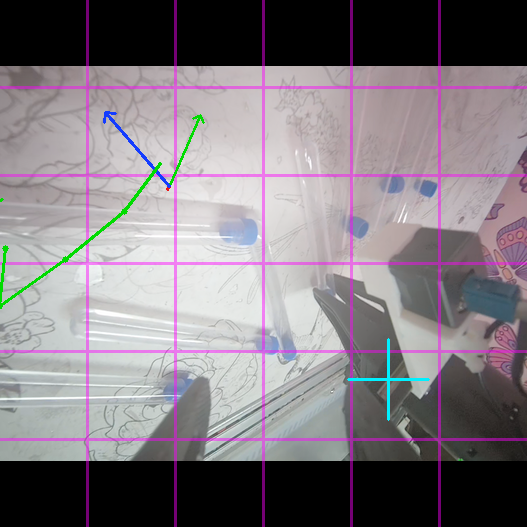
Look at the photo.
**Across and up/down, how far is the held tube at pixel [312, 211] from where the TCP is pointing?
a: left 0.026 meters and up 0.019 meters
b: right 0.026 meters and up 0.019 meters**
b

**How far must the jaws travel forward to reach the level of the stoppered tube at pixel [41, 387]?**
0.026 meters.

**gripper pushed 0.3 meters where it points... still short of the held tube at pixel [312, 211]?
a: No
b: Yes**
a

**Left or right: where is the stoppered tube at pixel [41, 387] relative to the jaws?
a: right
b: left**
b

